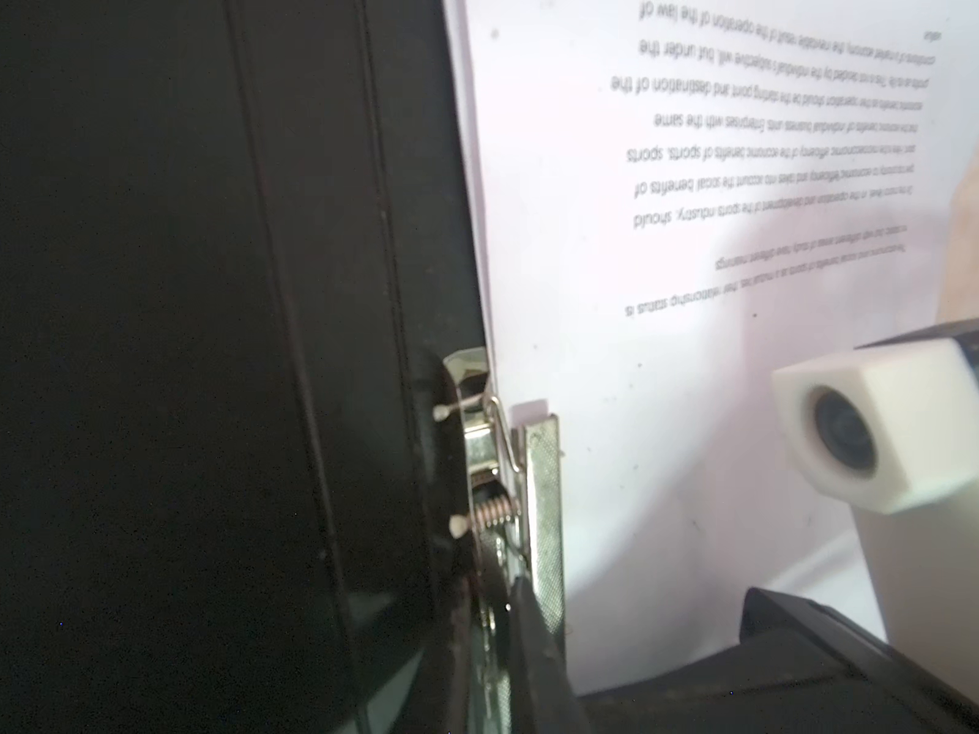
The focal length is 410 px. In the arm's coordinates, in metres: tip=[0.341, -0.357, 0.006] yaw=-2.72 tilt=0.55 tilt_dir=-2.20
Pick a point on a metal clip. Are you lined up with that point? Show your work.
Metal clip: at (538, 496)
Where the gripper would land: (482, 604)
Gap right in the picture ≈ 0.009 m
Gap up in the picture ≈ 0.025 m
Picture right, in the arm's axes = (cos(yaw), sin(yaw)) = (cos(-2.72), sin(-2.72)) = (-0.912, -0.409)
Picture up, in the arm's axes = (-sin(yaw), cos(yaw)) = (0.409, -0.912)
Move = gap right * picture right + gap up * picture up = 0.009 * (-0.912, -0.409) + 0.025 * (0.409, -0.912) = (0.002, -0.026) m
Target = tip + move = (0.341, -0.357) + (0.002, -0.026) = (0.343, -0.383) m
Length of the move = sqrt(0.002^2 + (-0.026)^2) = 0.026 m
Lined up (within 0.02 m)? 0.026 >= 0.02, so no
